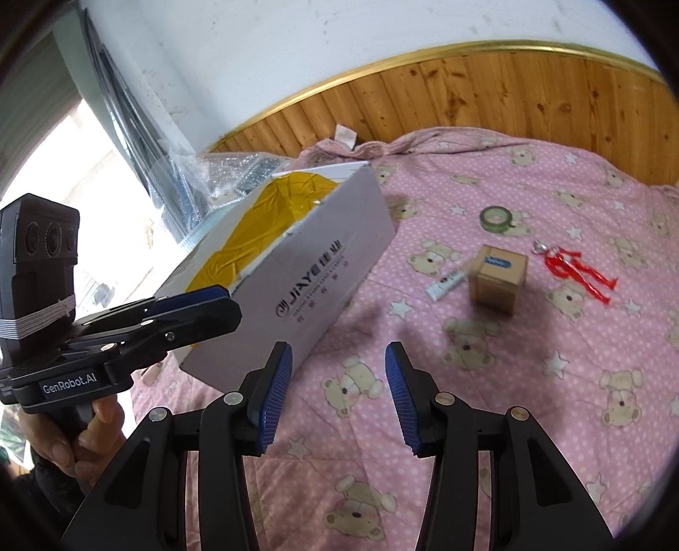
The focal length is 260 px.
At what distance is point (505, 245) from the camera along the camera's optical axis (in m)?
0.273

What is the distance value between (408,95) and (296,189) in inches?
12.17

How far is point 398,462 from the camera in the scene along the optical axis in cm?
17.6

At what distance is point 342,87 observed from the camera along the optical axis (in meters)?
0.488

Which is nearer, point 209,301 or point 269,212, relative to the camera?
point 209,301

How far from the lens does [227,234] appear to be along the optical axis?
0.412 meters

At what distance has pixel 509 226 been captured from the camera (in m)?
0.285

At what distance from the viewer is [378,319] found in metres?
0.290

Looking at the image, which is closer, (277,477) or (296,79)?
(277,477)

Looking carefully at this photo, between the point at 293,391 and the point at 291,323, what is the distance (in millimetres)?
81

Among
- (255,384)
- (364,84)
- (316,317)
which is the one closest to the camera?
(255,384)

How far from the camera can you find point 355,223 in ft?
0.992

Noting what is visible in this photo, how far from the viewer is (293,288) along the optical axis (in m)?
0.258

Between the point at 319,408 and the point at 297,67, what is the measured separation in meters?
0.726

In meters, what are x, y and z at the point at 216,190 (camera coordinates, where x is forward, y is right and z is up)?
(0.920, -0.477, 0.358)

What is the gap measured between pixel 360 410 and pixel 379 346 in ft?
0.236

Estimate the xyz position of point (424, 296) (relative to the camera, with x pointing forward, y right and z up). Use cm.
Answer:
(28.1, 9.9, -1.8)

